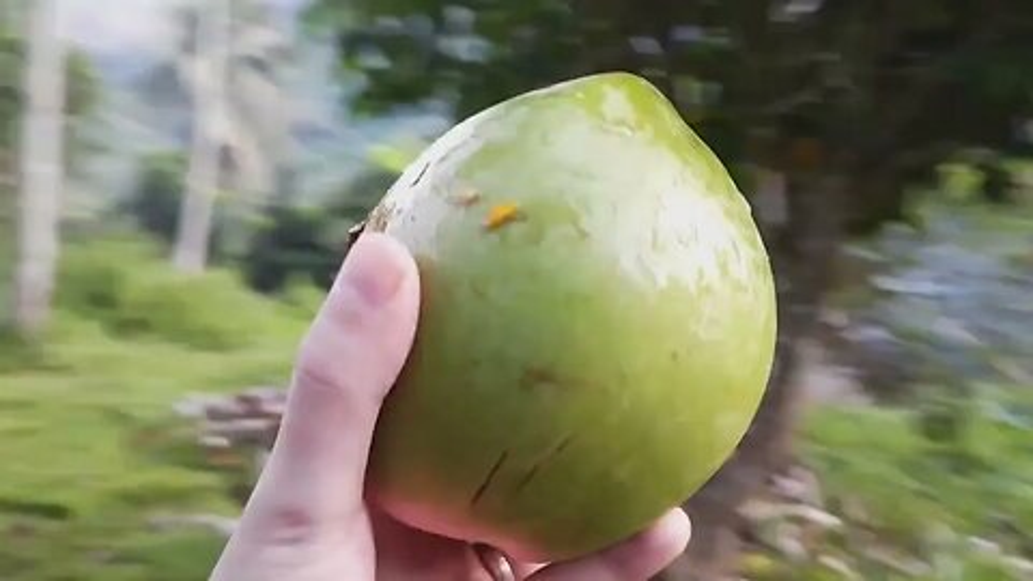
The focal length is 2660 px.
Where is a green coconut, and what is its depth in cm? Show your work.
Pixel: (571, 323)
Opposite edges: (515, 556), (627, 74)
Span in pixels = √((627 - 515)² + (556 - 74)²) = 495 px
Physical span ≈ 13.0 cm
Depth = focal length · physical span / span in pixels = 2660 · 13.0 / 495 = 69.9 cm
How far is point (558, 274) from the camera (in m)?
0.686
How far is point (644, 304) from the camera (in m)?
0.690
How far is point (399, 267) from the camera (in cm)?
68.3
